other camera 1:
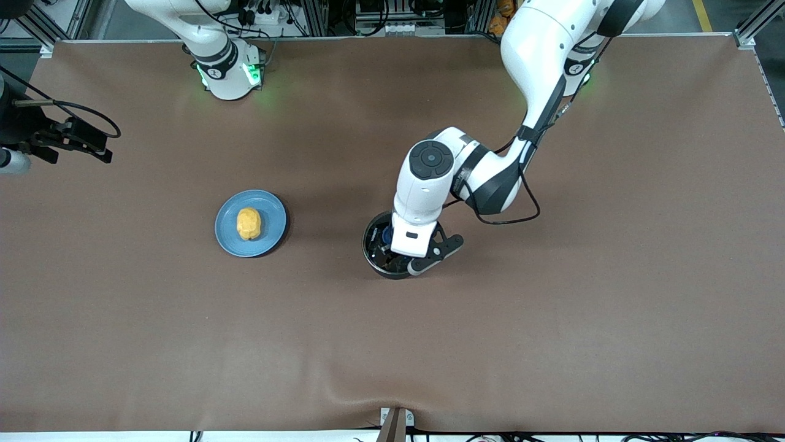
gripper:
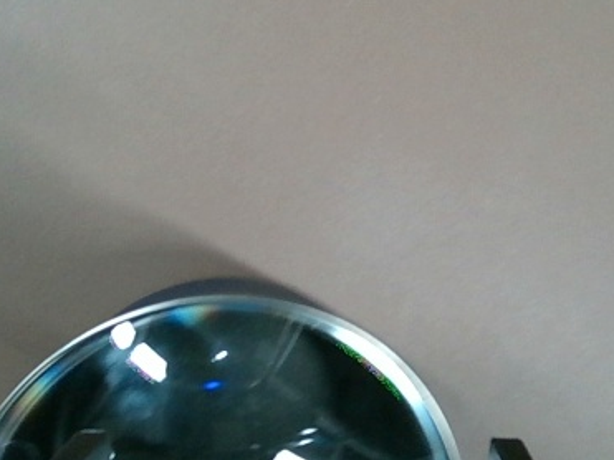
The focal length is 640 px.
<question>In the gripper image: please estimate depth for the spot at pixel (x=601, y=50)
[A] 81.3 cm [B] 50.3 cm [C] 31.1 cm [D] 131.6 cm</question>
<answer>[C] 31.1 cm</answer>
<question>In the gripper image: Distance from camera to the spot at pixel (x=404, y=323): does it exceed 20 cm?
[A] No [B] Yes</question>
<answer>[B] Yes</answer>
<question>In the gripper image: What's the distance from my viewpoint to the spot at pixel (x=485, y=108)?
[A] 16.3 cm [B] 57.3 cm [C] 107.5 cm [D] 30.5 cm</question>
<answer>[D] 30.5 cm</answer>
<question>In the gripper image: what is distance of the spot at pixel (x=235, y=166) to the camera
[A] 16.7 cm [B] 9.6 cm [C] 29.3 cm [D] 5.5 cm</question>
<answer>[C] 29.3 cm</answer>
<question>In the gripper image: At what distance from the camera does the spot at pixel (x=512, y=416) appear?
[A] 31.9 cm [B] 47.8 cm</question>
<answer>[A] 31.9 cm</answer>
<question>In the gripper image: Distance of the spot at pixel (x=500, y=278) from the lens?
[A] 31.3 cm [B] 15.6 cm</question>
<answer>[A] 31.3 cm</answer>
